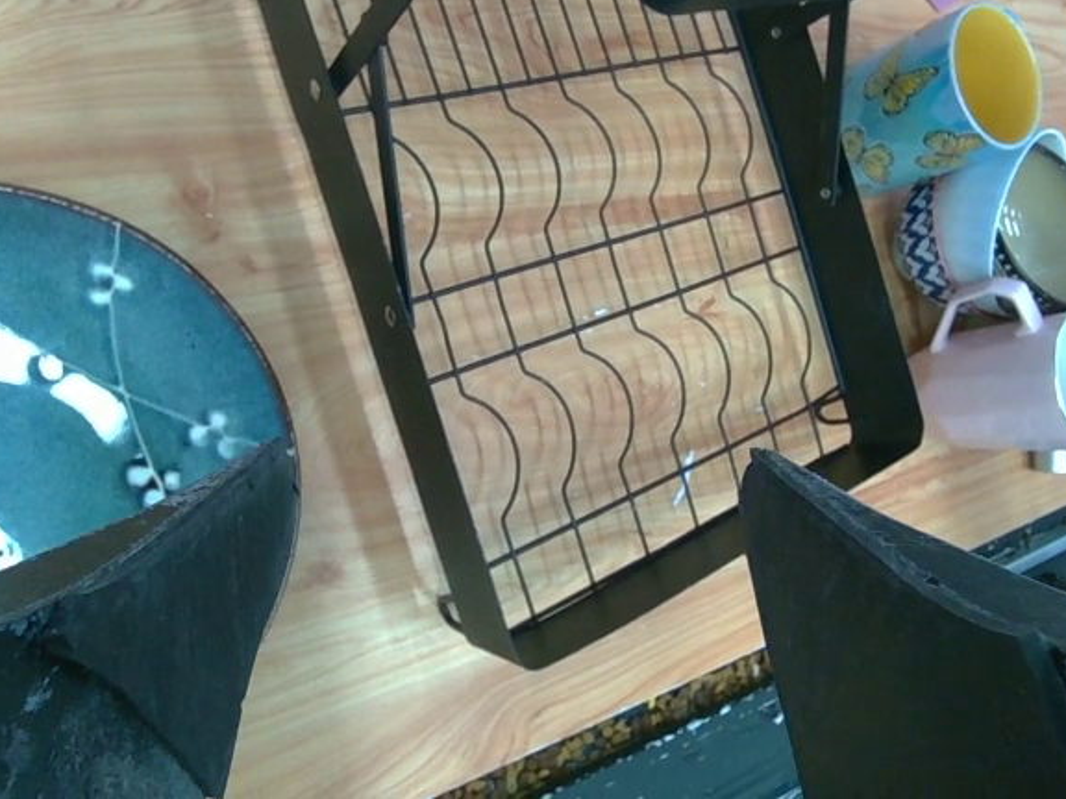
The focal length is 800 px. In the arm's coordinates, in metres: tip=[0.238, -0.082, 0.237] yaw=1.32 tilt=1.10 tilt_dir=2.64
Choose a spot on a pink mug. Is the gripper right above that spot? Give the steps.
Pink mug: pixel (1024, 383)
Going straight down, the gripper lands at: (286, 470)
Gap right in the picture ≈ 0.402 m
Gap up in the picture ≈ 0.055 m
Picture right, in the arm's axes = (cos(yaw), sin(yaw)) = (cos(1.32), sin(1.32)) = (0.248, 0.969)
Picture up, in the arm's axes = (-sin(yaw), cos(yaw)) = (-0.969, 0.248)
Move = gap right × picture right + gap up × picture up = 0.402 × (0.248, 0.969) + 0.055 × (-0.969, 0.248) = (0.046, 0.403) m
Goal = tip + move = (0.238, -0.082) + (0.046, 0.403) = (0.284, 0.321) m
Length of the move = √(0.046² + 0.403²) = 0.406 m
Lined up (within 0.02 m)? 0.406 ≥ 0.02, so no
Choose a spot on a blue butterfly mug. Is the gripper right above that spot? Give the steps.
Blue butterfly mug: pixel (942, 97)
Going straight down, the gripper lands at: (286, 470)
Gap right in the picture ≈ 0.318 m
Gap up in the picture ≈ 0.205 m
Picture right, in the arm's axes = (cos(yaw), sin(yaw)) = (cos(1.32), sin(1.32)) = (0.248, 0.969)
Picture up, in the arm's axes = (-sin(yaw), cos(yaw)) = (-0.969, 0.248)
Move = gap right × picture right + gap up × picture up = 0.318 × (0.248, 0.969) + 0.205 × (-0.969, 0.248) = (-0.120, 0.359) m
Goal = tip + move = (0.238, -0.082) + (-0.120, 0.359) = (0.118, 0.277) m
Length of the move = √((-0.120)² + 0.359²) = 0.379 m
Lined up (within 0.02 m)? 0.379 ≥ 0.02, so no
